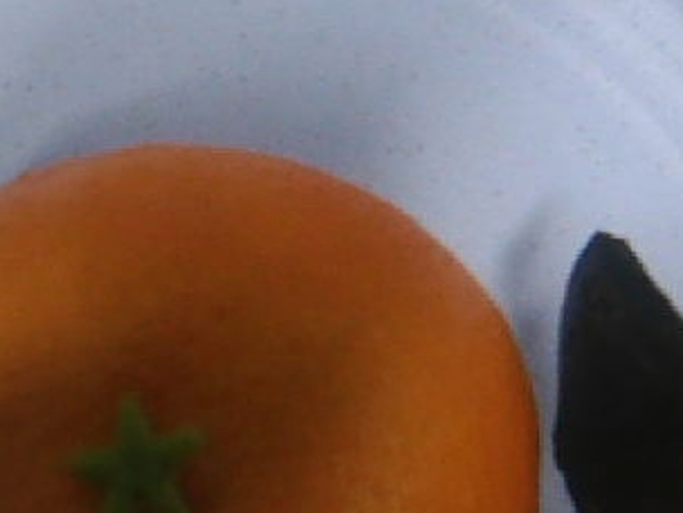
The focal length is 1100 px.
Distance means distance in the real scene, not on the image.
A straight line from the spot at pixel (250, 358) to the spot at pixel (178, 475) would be 1.0 cm long.
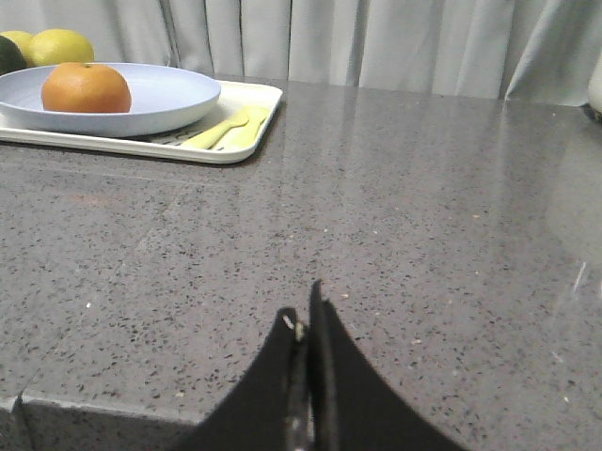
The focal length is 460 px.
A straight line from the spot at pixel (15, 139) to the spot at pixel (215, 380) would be 31.9 cm long.
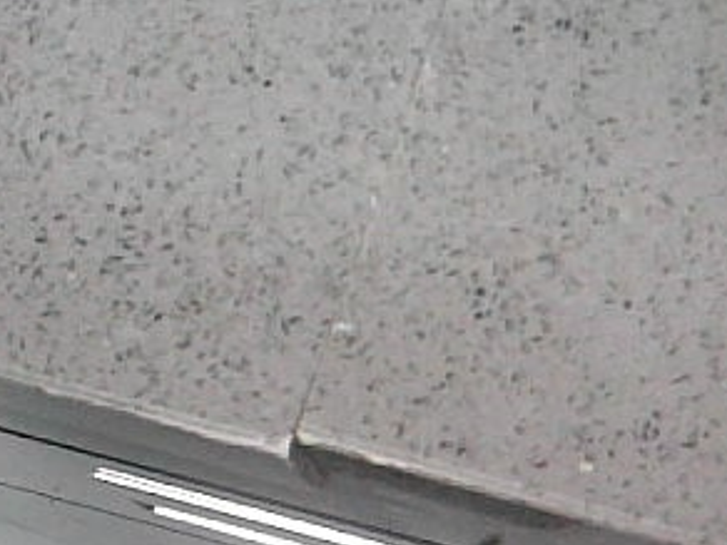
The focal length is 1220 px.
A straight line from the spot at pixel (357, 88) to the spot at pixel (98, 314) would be 7.9 cm long.
